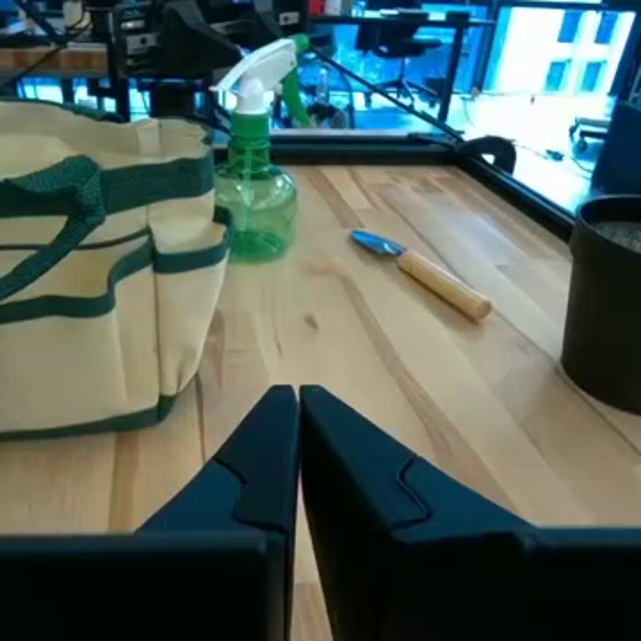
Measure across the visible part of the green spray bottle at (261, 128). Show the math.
Real span ≈ 16.4 cm
Endpoints: (260, 49), (264, 261)
Apparent span = √((264 − 260)² + (261 − 49)²) = 212 px
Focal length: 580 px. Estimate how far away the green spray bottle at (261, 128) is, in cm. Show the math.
Depth = focal length × real span ÷ apparent span = 580 × 16.4 ÷ 212 = 44.9 cm
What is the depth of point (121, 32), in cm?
46.7
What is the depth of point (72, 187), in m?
0.206
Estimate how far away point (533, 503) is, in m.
0.273
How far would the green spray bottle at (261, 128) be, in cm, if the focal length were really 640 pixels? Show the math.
Depth = focal length × real span ÷ apparent span = 640 × 16.4 ÷ 212 = 49.5 cm
